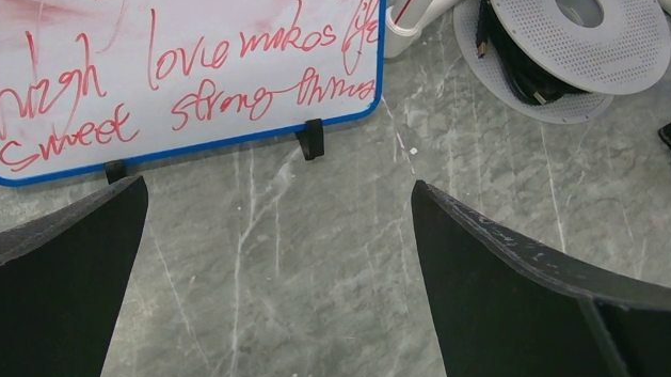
<question>Is the round grey perforated disc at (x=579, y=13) in the direction the gripper goes when it moves left in the camera image?
[1] yes
[2] no</question>
<answer>[2]</answer>
<question>With col = 1 - int(2 * x / width), which index would the round grey perforated disc get, column 0 or column 1?
[1] column 1
[2] column 0</question>
<answer>[2]</answer>
